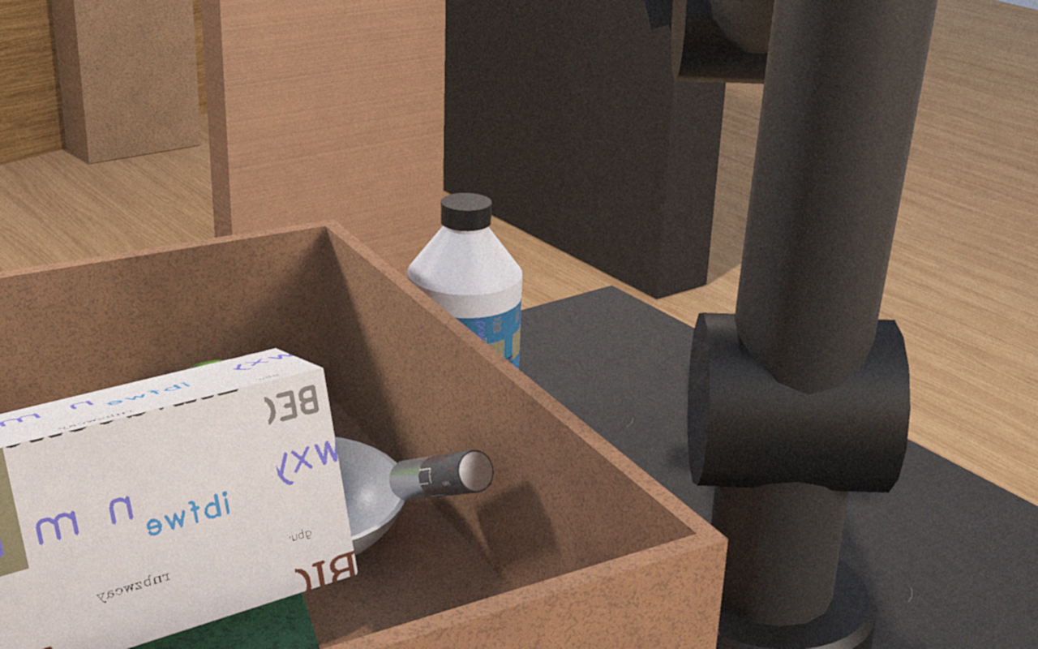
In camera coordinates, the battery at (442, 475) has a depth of 70 centimeters.
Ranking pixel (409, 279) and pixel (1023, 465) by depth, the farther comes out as pixel (1023, 465).
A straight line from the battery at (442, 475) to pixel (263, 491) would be 10 centimeters long.
